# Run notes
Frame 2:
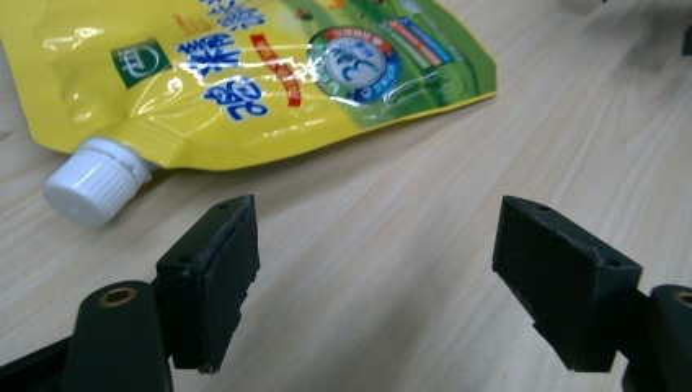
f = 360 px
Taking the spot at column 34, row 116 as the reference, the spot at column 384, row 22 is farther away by 4.7 cm.
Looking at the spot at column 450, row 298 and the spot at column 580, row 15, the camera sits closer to the spot at column 450, row 298.
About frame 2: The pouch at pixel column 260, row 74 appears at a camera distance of 14.8 cm.
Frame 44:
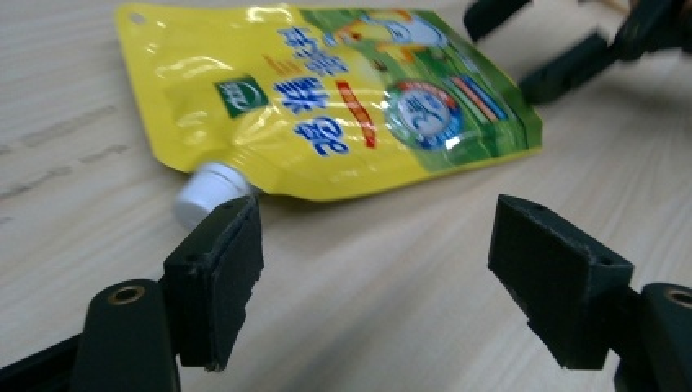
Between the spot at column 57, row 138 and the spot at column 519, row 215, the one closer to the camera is the spot at column 519, row 215.
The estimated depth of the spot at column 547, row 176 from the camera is 19.8 cm.
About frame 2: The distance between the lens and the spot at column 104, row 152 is 11.1 cm.
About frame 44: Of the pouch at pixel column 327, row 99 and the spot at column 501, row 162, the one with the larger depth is the spot at column 501, row 162.
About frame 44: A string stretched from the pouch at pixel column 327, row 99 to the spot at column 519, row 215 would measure 11.1 cm.
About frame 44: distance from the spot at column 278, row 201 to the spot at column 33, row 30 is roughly 17.6 cm
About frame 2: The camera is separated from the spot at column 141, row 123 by 12.4 cm.
